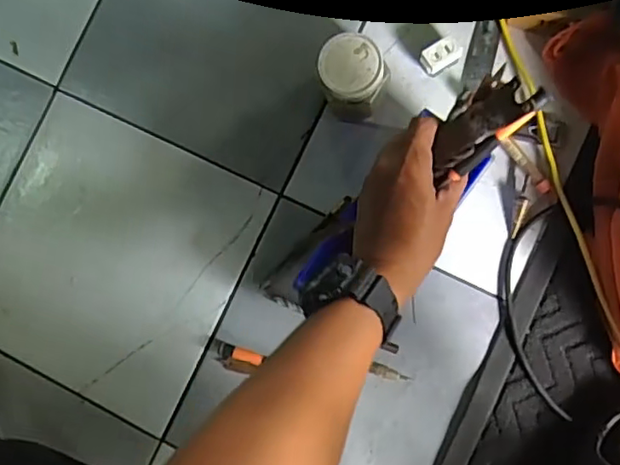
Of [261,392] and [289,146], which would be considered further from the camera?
[289,146]

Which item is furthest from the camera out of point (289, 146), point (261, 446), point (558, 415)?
point (289, 146)

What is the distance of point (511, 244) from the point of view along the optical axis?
615 mm

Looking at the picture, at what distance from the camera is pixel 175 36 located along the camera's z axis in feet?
2.275

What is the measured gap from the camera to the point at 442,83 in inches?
25.38

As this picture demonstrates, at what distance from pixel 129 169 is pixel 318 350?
42.5 cm

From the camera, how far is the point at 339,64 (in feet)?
1.900

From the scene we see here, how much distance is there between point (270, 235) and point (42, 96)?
325mm

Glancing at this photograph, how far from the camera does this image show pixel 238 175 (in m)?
0.675

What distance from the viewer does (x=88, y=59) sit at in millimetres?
723

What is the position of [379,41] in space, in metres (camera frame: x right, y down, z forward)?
(0.078, -0.214, 0.660)

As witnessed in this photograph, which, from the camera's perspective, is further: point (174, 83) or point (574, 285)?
point (174, 83)

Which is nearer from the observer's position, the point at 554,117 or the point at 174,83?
the point at 554,117

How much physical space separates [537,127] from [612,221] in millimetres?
125

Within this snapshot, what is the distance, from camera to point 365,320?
15.41 inches

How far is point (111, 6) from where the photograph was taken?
2.343 ft

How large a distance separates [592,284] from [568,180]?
0.364 feet

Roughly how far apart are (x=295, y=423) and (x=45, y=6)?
2.075 feet

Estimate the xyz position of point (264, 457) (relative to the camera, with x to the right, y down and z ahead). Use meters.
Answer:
(-0.022, 0.112, 0.297)

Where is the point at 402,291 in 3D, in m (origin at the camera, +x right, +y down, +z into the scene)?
(0.068, 0.043, 0.432)

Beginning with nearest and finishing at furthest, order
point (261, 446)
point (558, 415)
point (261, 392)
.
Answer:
point (261, 446) → point (261, 392) → point (558, 415)

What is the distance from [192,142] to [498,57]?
0.354 meters

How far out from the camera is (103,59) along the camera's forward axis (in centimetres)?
71.9
